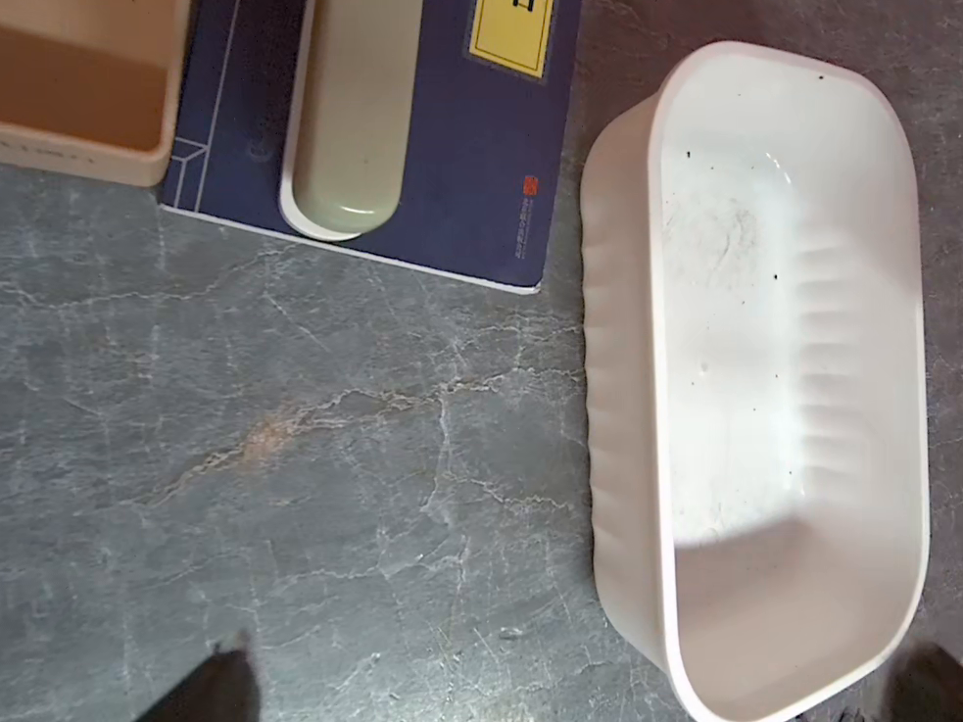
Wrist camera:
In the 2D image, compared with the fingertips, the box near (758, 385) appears higher.
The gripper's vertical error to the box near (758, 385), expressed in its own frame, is 10.3 cm down.
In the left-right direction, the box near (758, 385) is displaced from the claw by 9.8 cm to the right.
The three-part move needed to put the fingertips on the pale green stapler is 6.3 cm to the left, 6.4 cm up and 13.9 cm forward.
